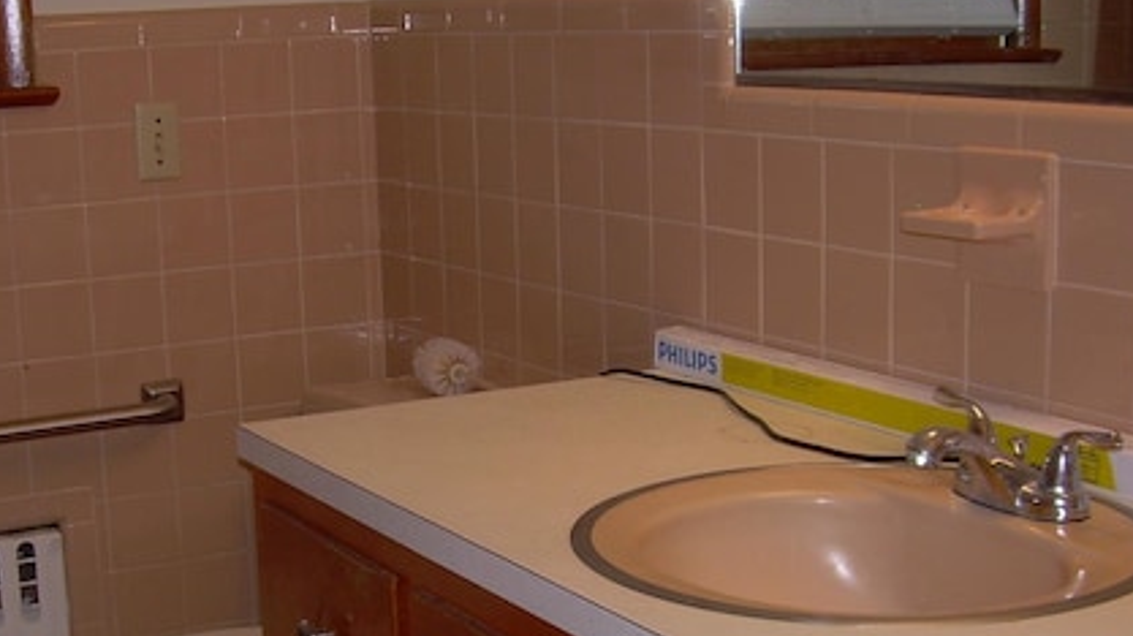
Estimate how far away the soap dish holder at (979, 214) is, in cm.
179.5
